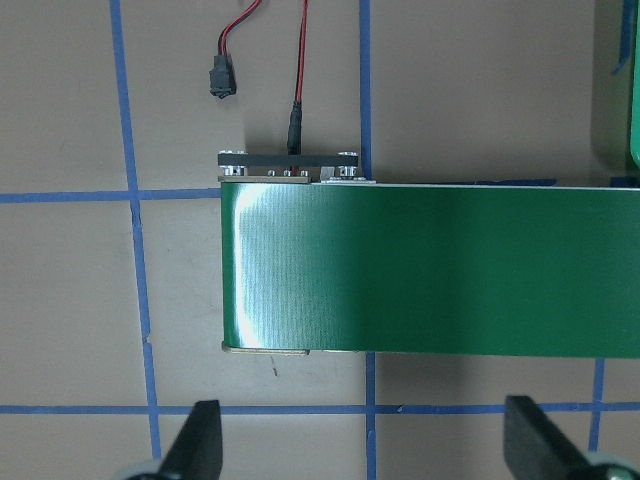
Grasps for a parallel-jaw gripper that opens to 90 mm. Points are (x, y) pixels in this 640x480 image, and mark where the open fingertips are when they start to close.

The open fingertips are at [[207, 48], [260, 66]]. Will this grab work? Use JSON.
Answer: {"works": false, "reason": "slips"}

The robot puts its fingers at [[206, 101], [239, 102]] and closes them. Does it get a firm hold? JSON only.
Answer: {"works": false, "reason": "slips"}

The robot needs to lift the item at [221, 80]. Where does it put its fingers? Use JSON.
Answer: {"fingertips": [[202, 77], [244, 77]]}

